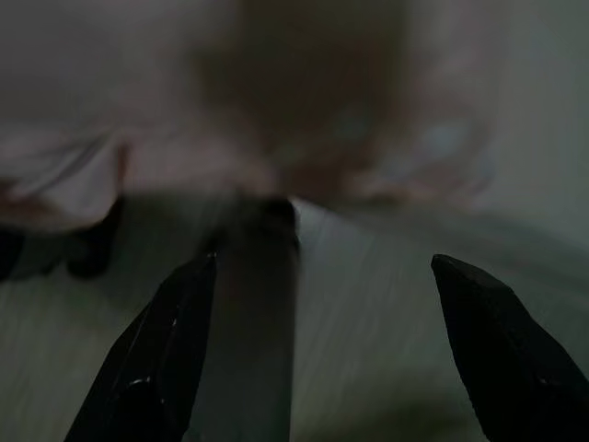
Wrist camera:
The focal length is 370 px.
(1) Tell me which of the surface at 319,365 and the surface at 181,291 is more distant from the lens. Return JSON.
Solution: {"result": "surface at 319,365"}
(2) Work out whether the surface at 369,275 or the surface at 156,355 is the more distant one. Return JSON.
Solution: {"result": "surface at 369,275"}
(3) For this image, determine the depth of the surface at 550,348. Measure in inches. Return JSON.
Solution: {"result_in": 2.8}
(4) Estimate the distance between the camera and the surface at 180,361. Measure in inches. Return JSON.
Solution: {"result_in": 3.1}
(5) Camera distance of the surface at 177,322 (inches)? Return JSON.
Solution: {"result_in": 3.0}
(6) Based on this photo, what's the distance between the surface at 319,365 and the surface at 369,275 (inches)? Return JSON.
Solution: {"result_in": 7.4}
